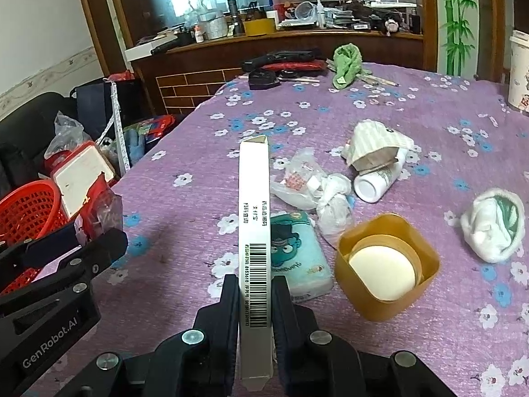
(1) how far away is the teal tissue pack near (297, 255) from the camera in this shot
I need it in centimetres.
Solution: approximately 19.8 centimetres
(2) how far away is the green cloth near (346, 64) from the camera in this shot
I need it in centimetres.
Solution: approximately 52.2 centimetres
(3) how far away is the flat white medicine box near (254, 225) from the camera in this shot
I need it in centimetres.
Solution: approximately 12.2 centimetres
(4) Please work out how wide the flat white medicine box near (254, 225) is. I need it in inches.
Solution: approximately 0.6 inches
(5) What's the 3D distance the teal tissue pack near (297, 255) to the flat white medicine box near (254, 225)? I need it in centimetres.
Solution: approximately 8.7 centimetres
